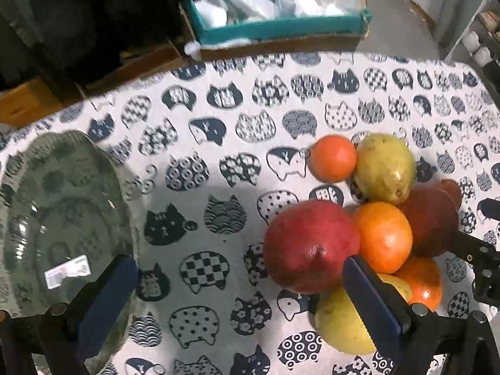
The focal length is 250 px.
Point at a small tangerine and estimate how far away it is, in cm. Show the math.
Position in the image: (333, 157)
Opposite edges: (333, 134), (333, 183)
Apparent span = 183 − 134 = 49 px
True span ≈ 4.6 cm
Depth = focal length × true span / apparent span = 250 × 4.6 / 49 = 23.5 cm
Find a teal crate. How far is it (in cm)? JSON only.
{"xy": [280, 28], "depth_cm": 36.5}
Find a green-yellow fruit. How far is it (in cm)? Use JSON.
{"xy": [386, 169], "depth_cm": 18.8}
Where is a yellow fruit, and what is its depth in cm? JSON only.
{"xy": [345, 320], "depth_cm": 14.7}
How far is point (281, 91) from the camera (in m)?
0.265
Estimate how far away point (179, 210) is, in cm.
21.1
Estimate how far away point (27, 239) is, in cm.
22.4
